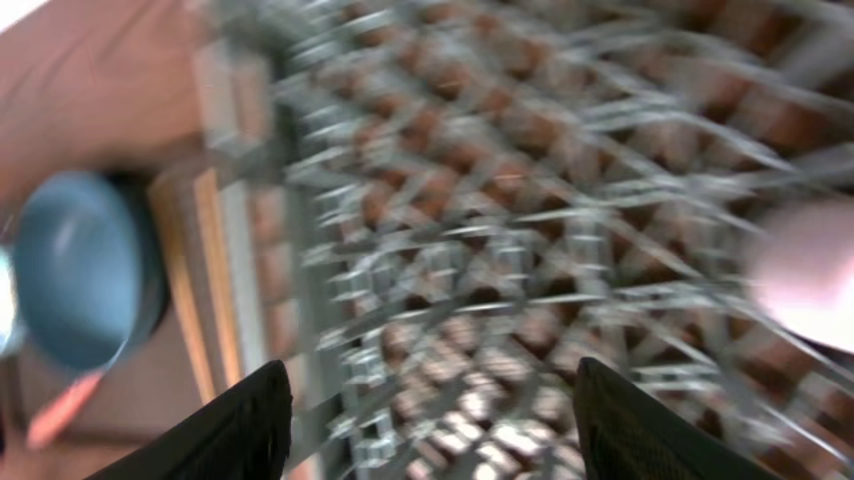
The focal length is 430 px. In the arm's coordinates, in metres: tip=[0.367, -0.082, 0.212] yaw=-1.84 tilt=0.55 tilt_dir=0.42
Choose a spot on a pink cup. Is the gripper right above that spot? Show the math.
Pink cup: pixel (807, 272)
Where the gripper would land: (539, 287)
Error right in the picture: about 0.142 m
Error up in the picture: about 0.015 m
Picture right, in the arm's axes = (cos(yaw), sin(yaw)) = (cos(-1.84), sin(-1.84)) = (-0.266, -0.964)
Picture up, in the arm's axes = (-sin(yaw), cos(yaw)) = (0.964, -0.266)
Move = error right * picture right + error up * picture up = 0.142 * (-0.266, -0.964) + 0.015 * (0.964, -0.266) = (-0.023, -0.141) m
Target = tip + move = (0.367, -0.082) + (-0.023, -0.141) = (0.344, -0.223) m
Distance to move = sqrt((-0.023)^2 + (-0.141)^2) = 0.143 m
Lined up (within 0.02 m)? 0.143 >= 0.02, so no
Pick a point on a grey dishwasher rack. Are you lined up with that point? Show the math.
Grey dishwasher rack: pixel (535, 240)
Where the gripper would land: (539, 287)
Error right in the picture: about -0.002 m
Error up in the picture: about 0.031 m
Picture right, in the arm's axes = (cos(yaw), sin(yaw)) = (cos(-1.84), sin(-1.84)) = (-0.266, -0.964)
Picture up, in the arm's axes = (-sin(yaw), cos(yaw)) = (0.964, -0.266)
Move = error right * picture right + error up * picture up = -0.002 * (-0.266, -0.964) + 0.031 * (0.964, -0.266) = (0.030, -0.006) m
Target = tip + move = (0.367, -0.082) + (0.030, -0.006) = (0.397, -0.088) m
Distance to move = sqrt(0.030^2 + (-0.006)^2) = 0.031 m
Lined up (within 0.02 m)? 0.031 >= 0.02, so no
